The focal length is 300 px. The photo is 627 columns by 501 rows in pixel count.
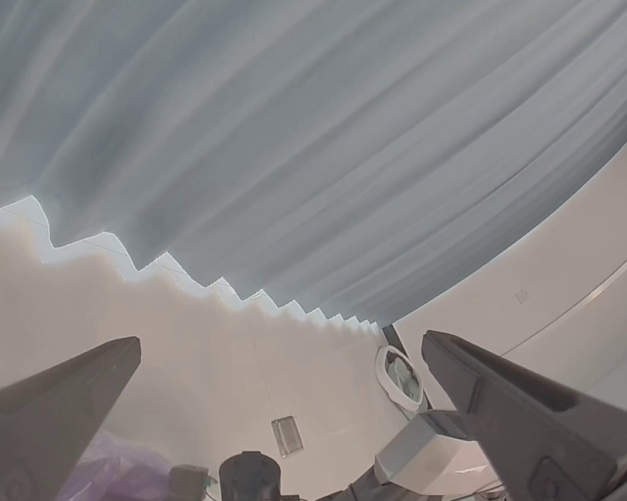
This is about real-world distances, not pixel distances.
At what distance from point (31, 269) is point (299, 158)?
0.650m

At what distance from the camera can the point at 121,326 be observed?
61.2 cm

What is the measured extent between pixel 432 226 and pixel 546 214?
132.0 cm

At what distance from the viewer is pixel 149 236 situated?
2.181 feet

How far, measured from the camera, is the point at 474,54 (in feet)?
1.840

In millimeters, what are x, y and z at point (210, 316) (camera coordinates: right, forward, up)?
(-309, 897, -209)

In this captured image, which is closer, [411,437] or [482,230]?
[411,437]

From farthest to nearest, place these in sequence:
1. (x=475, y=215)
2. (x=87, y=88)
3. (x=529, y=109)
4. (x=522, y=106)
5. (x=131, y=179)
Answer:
(x=475, y=215) → (x=529, y=109) → (x=522, y=106) → (x=131, y=179) → (x=87, y=88)

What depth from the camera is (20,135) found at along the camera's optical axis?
1.001 ft

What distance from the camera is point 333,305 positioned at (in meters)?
1.425

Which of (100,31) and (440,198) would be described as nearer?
(100,31)

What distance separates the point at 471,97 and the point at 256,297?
0.976 metres

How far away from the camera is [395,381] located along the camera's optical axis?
5.952 feet

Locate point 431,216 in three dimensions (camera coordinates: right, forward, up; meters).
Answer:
(0.436, 1.083, 0.116)

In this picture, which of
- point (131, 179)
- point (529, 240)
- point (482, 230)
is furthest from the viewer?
point (529, 240)

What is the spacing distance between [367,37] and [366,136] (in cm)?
23.3

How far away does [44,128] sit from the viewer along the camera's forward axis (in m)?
0.339

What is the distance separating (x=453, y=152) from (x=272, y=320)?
86.5 centimetres

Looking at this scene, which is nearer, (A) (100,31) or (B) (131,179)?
(A) (100,31)

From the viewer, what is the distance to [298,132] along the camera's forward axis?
540 millimetres

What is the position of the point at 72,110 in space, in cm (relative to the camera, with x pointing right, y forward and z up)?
(-39.5, 36.4, 21.7)

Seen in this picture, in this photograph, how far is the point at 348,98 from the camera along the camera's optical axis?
508 millimetres

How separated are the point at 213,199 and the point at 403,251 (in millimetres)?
843
